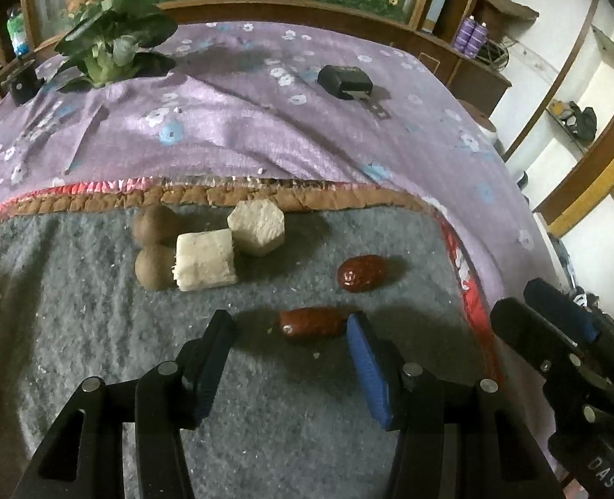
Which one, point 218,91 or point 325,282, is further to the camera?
point 218,91

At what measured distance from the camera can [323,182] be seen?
0.563ft

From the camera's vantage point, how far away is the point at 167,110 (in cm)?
18.5

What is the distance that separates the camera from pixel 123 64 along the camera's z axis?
185mm

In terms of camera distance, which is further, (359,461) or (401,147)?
(401,147)

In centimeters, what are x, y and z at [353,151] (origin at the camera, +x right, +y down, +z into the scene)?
(3.9, -8.0, 21.2)

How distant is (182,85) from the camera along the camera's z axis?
21.8 cm

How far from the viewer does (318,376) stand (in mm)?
118

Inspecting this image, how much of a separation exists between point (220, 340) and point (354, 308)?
2.82 inches

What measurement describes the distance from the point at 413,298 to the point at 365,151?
131 millimetres

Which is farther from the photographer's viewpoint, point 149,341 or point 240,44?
point 240,44

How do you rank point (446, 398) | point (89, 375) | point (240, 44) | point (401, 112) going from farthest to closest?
point (240, 44)
point (401, 112)
point (89, 375)
point (446, 398)

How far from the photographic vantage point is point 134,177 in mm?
149

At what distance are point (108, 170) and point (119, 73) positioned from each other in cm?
16.3

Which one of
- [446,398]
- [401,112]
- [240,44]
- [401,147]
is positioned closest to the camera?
[446,398]

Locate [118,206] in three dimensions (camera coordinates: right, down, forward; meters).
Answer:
(-0.114, -0.027, 0.136)

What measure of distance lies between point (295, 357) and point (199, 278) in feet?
0.187

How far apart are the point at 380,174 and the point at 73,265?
0.223 meters

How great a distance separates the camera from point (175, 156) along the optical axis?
16.6 centimetres

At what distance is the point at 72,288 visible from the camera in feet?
0.355

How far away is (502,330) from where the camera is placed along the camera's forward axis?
96 mm

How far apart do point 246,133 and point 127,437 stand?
0.672 feet

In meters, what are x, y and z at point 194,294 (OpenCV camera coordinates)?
(-0.056, 0.022, 0.125)
